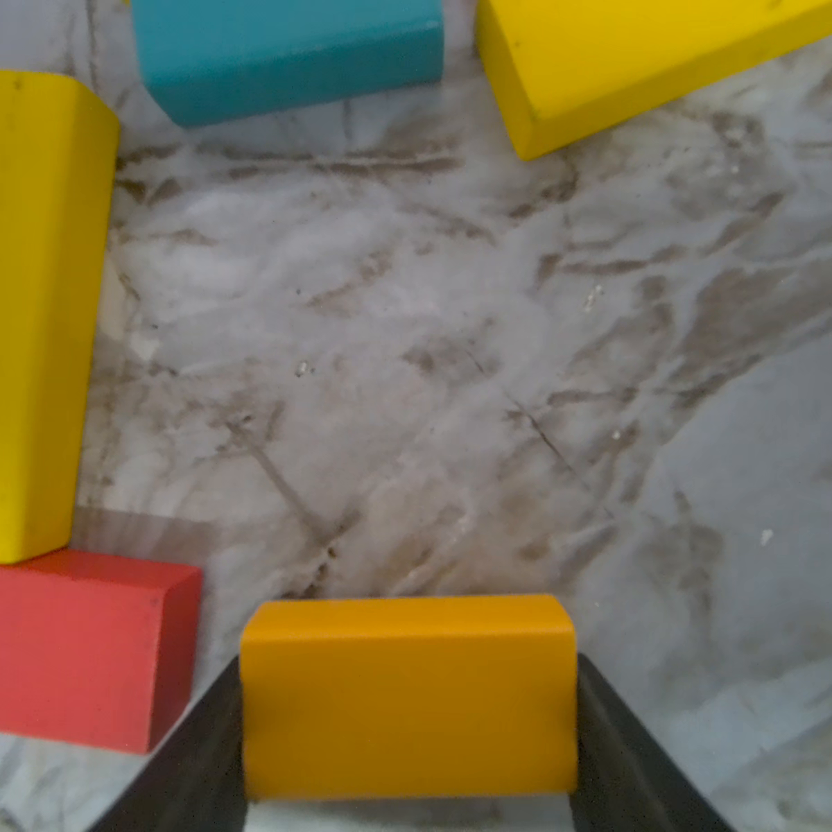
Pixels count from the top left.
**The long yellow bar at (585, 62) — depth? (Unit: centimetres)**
8.7 cm.

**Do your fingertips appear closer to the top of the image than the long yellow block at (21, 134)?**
No.

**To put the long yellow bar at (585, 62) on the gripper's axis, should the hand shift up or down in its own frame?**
Up.

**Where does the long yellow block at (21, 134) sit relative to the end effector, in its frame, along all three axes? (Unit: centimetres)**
7.8 cm to the left / 9.3 cm up / 4.2 cm forward.

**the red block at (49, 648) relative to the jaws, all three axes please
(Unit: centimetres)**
6.9 cm to the left / 1.1 cm up / 0.3 cm back.

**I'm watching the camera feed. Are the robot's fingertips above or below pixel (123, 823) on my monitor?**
Above.

